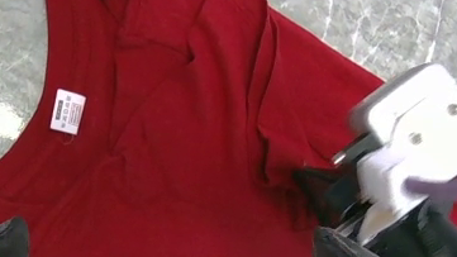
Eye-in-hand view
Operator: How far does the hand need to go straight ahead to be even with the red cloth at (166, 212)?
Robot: 12.1 cm
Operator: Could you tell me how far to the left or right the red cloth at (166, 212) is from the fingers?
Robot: 1.1 cm left
